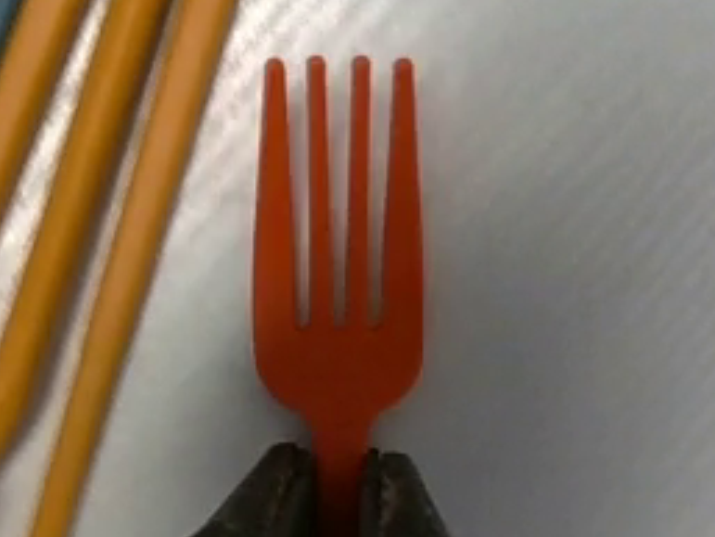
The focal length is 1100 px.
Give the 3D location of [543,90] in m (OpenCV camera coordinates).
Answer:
(0.024, -0.023, 0.144)

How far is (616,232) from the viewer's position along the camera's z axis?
147 mm

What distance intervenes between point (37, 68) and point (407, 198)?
0.160 feet

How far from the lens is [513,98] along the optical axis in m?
0.144

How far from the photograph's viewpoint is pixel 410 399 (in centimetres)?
14.8

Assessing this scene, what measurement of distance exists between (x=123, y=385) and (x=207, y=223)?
0.024 meters

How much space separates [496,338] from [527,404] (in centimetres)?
1.0

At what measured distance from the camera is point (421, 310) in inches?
5.63

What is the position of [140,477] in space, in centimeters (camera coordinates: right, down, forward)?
(-2.9, 2.8, 14.8)

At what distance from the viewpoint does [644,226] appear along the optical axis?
147mm

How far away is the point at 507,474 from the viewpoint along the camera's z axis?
0.492ft

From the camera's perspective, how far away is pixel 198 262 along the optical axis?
14.5 cm

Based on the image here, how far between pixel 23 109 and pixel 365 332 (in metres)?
0.051

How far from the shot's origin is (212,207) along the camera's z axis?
0.472 feet

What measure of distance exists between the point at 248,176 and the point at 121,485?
1.78 inches

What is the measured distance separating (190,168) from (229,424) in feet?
0.113

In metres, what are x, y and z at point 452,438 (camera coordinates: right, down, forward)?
(0.013, 0.023, 0.149)

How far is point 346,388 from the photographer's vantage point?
0.143 meters
